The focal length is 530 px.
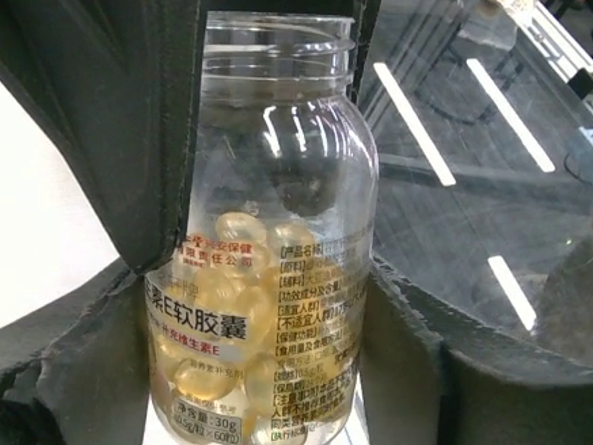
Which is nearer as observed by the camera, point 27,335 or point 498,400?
point 498,400

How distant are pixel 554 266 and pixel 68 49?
46.3 cm

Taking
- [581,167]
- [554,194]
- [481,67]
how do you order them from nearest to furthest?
[554,194] < [581,167] < [481,67]

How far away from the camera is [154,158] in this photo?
85 millimetres

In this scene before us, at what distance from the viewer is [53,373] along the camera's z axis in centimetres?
7.2

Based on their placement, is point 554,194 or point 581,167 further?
point 581,167

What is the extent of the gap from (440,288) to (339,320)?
1.053ft

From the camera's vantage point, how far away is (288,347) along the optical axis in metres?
0.11

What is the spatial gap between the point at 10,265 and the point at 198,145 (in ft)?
0.90

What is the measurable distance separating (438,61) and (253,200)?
0.55m

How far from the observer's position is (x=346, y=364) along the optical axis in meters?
0.12

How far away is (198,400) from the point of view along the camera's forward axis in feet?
0.36

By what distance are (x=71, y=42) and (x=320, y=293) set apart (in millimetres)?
65

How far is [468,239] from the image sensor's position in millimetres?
453

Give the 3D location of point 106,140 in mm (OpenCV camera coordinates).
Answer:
(-33, -14, 90)

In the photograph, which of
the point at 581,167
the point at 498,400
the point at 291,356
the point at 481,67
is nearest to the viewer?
the point at 498,400

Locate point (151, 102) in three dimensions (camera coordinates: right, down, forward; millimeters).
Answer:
(-23, -19, 80)

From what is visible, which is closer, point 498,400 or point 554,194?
point 498,400

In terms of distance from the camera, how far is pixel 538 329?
42.4 centimetres

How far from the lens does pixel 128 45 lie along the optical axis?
8.0 cm

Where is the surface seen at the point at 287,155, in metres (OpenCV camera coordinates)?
(-0.002, -0.012, 0.096)

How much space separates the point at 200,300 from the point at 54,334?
1.08 inches

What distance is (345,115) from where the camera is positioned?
0.10 metres
